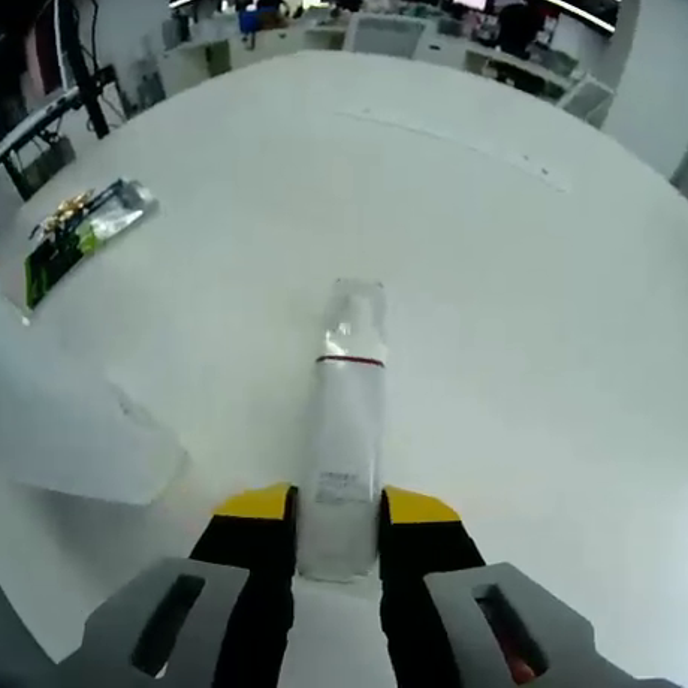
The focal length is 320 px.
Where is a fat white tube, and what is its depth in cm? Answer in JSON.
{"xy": [340, 494], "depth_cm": 9.5}
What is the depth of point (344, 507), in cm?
9.3
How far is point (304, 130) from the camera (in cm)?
28.3
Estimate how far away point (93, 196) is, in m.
0.246
